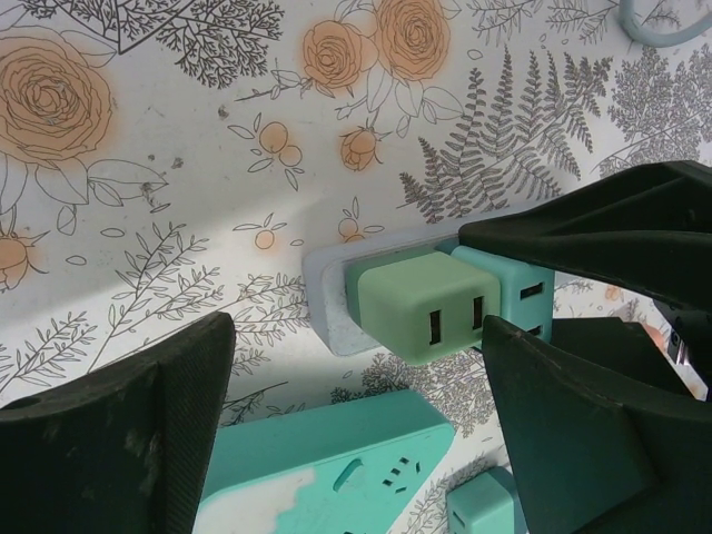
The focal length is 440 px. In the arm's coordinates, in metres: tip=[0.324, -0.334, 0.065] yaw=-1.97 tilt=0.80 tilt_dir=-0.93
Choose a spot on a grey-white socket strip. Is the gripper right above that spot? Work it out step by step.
Grey-white socket strip: pixel (329, 298)
Where the gripper would land: (320, 300)
Gap right in the picture ≈ 0.003 m
Gap up in the picture ≈ 0.001 m
Picture right, in the arm's axes = (cos(yaw), sin(yaw)) = (cos(-1.97), sin(-1.97)) = (-0.389, -0.921)
Picture up, in the arm's axes = (-sin(yaw), cos(yaw)) = (0.921, -0.389)
Move = gap right · picture right + gap up · picture up = 0.003 · (-0.389, -0.921) + 0.001 · (0.921, -0.389) = (0.000, -0.003) m
New position = tip + move = (0.324, -0.334) + (0.000, -0.003) = (0.324, -0.337) m
Distance to move = √(0.000² + (-0.003)²) = 0.003 m
Lined up (within 0.02 m)? 0.003 < 0.02, so yes
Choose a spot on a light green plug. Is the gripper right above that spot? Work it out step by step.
Light green plug: pixel (428, 306)
Where the gripper would land: (320, 300)
Gap right in the picture ≈ 0.017 m
Gap up in the picture ≈ 0.008 m
Picture right, in the arm's axes = (cos(yaw), sin(yaw)) = (cos(-1.97), sin(-1.97)) = (-0.389, -0.921)
Picture up, in the arm's axes = (-sin(yaw), cos(yaw)) = (0.921, -0.389)
Move = gap right · picture right + gap up · picture up = 0.017 · (-0.389, -0.921) + 0.008 · (0.921, -0.389) = (0.001, -0.019) m
New position = tip + move = (0.324, -0.334) + (0.001, -0.019) = (0.325, -0.353) m
Distance to move = √(0.001² + (-0.019)²) = 0.019 m
Lined up (within 0.02 m)? 0.019 < 0.02, so yes
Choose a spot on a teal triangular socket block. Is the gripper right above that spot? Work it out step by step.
Teal triangular socket block: pixel (334, 467)
Where the gripper would land: (320, 300)
Gap right in the picture ≈ -0.001 m
Gap up in the picture ≈ -0.067 m
Picture right, in the arm's axes = (cos(yaw), sin(yaw)) = (cos(-1.97), sin(-1.97)) = (-0.389, -0.921)
Picture up, in the arm's axes = (-sin(yaw), cos(yaw)) = (0.921, -0.389)
Move = gap right · picture right + gap up · picture up = -0.001 · (-0.389, -0.921) + (-0.067) · (0.921, -0.389) = (-0.061, 0.027) m
New position = tip + move = (0.324, -0.334) + (-0.061, 0.027) = (0.263, -0.307) m
Distance to move = √((-0.061)² + 0.027²) = 0.067 m
Lined up (within 0.02 m)? 0.067 ≥ 0.02, so no
